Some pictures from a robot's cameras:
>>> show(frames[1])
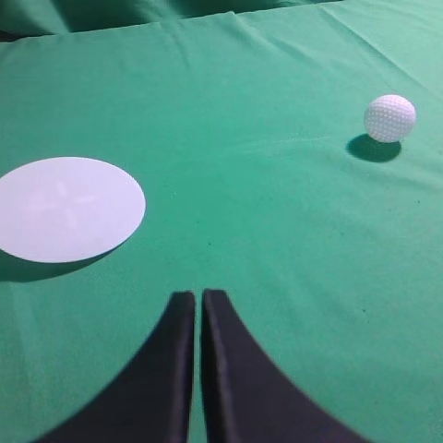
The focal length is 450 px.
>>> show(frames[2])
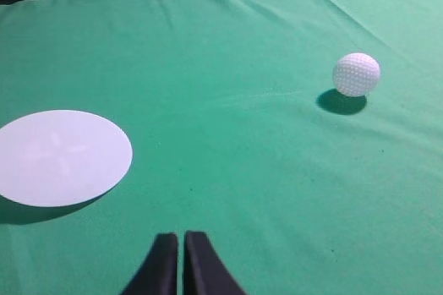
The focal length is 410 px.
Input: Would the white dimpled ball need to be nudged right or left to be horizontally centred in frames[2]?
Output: left
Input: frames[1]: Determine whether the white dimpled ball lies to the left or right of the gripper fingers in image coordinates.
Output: right
